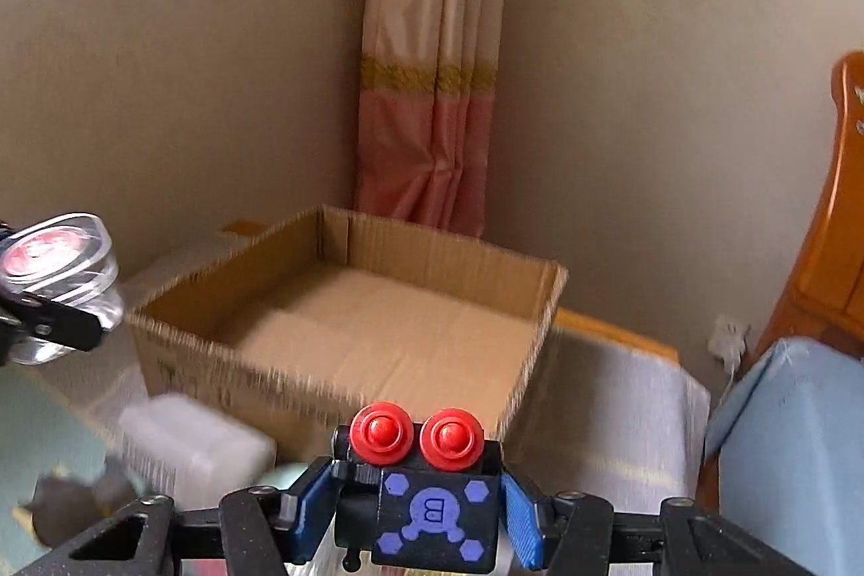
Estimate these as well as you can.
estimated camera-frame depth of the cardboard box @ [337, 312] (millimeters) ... 433
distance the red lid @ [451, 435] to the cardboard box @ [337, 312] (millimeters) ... 320
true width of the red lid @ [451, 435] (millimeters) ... 17
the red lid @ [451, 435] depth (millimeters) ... 128
